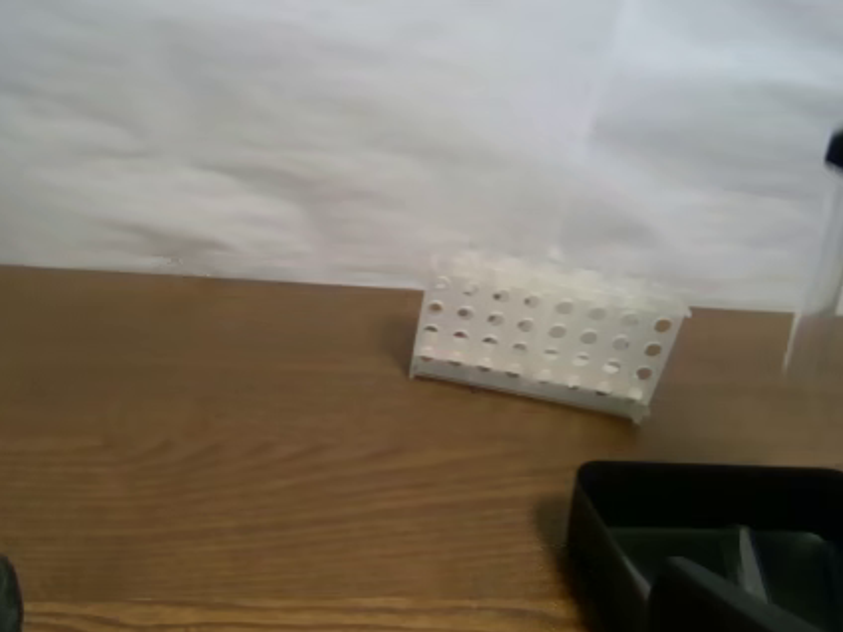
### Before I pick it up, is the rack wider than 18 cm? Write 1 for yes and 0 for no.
0

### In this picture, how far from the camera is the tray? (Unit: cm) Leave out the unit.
35.3

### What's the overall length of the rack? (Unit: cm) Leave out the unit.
18.2

